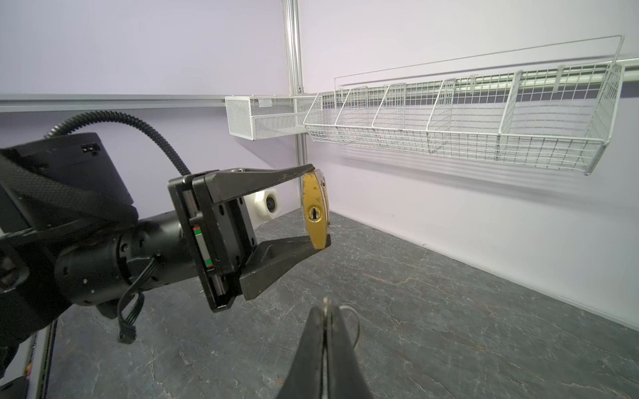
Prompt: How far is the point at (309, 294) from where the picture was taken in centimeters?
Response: 47.7

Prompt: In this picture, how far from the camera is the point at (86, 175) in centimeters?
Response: 15.4

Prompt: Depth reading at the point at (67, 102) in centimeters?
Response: 44.7

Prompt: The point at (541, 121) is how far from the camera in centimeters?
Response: 41.3

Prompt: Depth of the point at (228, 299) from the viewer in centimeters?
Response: 17.7

